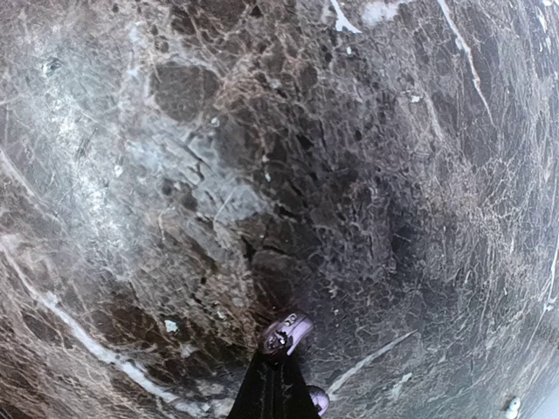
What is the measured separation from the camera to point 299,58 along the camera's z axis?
0.075 m

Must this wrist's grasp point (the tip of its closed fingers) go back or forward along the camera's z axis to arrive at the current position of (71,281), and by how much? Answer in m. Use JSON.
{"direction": "back", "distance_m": 0.022}

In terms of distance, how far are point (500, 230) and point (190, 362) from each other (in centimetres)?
14.8

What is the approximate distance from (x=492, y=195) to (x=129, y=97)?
0.468ft

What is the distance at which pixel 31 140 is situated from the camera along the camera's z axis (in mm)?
60

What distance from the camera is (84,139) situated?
6.5cm

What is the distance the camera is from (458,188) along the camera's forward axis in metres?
0.101

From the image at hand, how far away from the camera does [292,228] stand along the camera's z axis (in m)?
0.086

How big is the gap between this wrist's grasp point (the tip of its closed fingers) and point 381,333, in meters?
0.046

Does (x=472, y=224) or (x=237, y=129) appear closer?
(x=237, y=129)

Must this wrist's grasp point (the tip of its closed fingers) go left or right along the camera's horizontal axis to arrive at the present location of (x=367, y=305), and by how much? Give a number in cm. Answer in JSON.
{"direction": "right", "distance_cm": 3.4}

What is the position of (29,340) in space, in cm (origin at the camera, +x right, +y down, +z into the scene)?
(-8.1, 4.4, 7.1)

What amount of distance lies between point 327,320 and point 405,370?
0.207 ft

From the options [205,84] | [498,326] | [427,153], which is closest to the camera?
[205,84]

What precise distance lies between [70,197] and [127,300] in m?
0.033

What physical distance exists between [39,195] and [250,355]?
0.269ft

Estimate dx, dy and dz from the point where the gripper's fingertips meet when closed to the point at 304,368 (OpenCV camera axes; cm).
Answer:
(1.2, 0.7, 0.7)

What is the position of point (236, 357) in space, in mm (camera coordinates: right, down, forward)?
(-12, 49, 92)

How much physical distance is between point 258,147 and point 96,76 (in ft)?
0.155

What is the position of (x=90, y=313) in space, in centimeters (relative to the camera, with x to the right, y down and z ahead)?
(-5.4, 3.1, 7.5)

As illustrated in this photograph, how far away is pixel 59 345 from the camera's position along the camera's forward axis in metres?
0.074

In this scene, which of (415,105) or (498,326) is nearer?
(415,105)

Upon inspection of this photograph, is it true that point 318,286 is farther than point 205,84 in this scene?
Yes

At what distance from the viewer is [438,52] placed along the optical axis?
0.281ft

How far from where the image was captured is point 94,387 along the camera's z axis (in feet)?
0.265

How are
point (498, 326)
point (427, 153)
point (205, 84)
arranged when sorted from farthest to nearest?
point (498, 326), point (427, 153), point (205, 84)

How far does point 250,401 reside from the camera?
0.208 ft
